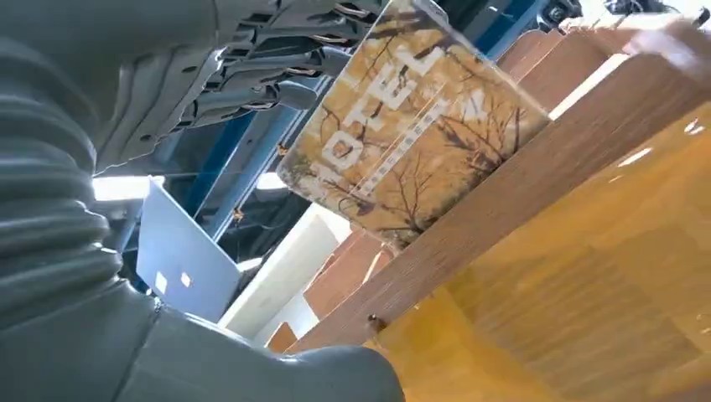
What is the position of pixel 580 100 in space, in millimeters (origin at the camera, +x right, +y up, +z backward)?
(45, 21, -72)

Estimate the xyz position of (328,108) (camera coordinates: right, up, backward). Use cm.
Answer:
(-0.6, 2.1, -8.0)

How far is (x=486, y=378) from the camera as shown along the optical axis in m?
0.089

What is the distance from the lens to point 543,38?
7.68 inches

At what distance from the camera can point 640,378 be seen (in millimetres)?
71

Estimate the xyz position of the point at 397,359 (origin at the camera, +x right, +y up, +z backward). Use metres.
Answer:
(0.012, -0.044, -0.103)

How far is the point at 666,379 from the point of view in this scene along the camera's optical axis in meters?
0.069

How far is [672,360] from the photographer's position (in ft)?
0.223

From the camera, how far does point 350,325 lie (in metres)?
0.115

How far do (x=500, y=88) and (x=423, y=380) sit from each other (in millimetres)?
77

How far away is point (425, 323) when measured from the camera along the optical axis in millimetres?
98

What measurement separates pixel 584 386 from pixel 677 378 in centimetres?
1.6

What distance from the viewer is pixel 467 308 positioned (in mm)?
91

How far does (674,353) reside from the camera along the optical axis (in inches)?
2.66
